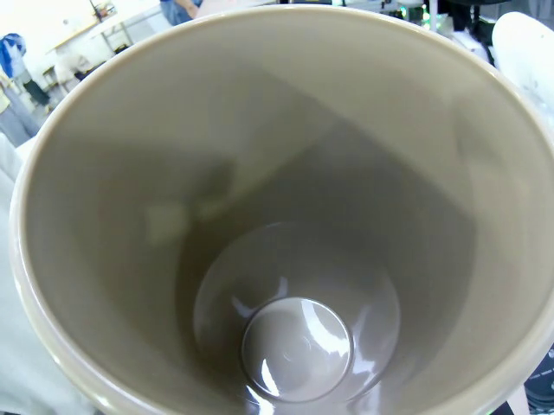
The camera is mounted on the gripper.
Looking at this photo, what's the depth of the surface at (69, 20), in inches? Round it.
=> The camera is 101 inches from the surface at (69, 20).
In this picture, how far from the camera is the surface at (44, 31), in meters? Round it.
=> The surface at (44, 31) sits about 2.57 meters away.
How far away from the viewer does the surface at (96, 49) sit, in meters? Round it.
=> About 2.76 meters.
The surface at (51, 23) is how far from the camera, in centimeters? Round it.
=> 252 centimeters from the camera.
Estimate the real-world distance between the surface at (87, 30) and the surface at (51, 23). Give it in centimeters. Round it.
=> I'd say 62 centimeters.
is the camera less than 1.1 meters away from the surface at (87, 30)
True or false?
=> False.
